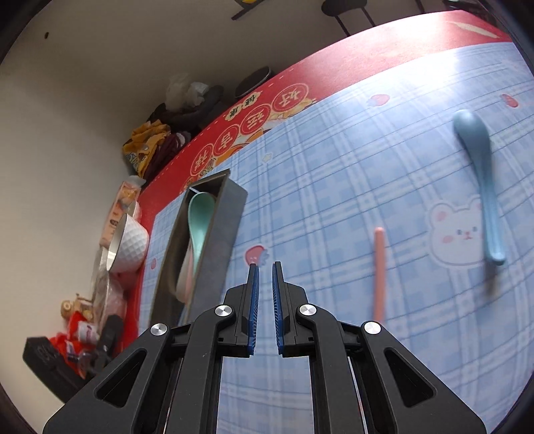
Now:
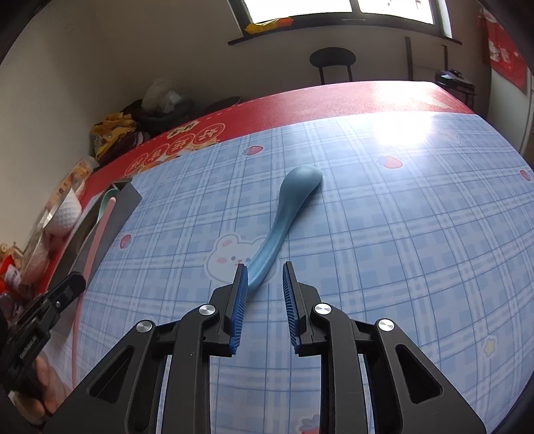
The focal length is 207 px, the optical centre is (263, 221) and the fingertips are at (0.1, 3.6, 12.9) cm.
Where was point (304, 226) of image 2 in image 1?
[499, 177]
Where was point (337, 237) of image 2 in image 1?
[524, 183]
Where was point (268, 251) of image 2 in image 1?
[494, 211]
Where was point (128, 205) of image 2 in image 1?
[234, 206]
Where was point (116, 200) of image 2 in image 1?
[218, 204]
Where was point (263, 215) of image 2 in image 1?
[458, 172]
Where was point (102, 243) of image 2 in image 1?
[215, 268]
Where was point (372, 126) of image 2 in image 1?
[473, 61]
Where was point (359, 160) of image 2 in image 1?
[489, 100]
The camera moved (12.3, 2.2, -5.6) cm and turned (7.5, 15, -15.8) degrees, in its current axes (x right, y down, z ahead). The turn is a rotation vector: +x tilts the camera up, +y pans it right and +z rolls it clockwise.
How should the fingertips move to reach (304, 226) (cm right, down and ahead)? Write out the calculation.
In image 1: (499, 177)
Lens distortion: too large to triangulate
Depth by eye ≈ 17.4 cm
Right of the camera ≈ 3.6 cm
Down from the camera ≈ 0.4 cm
From the fingertips = (right, down, depth) − fingertips = (3.6, 0.4, 17.4) − (0.1, 3.6, 12.9) = (3.5, -3.2, 4.5) cm
Would closing now pinch that exact spot? no
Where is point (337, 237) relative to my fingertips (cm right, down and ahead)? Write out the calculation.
In image 1: (524, 183)
Lens distortion: too large to triangulate
Depth by eye ≈ 15.8 cm
Right of the camera ≈ 6.0 cm
Down from the camera ≈ 1.2 cm
From the fingertips = (right, down, depth) − fingertips = (6.0, 1.2, 15.8) − (0.1, 3.6, 12.9) = (5.9, -2.4, 2.9) cm
Would closing now pinch that exact spot? no
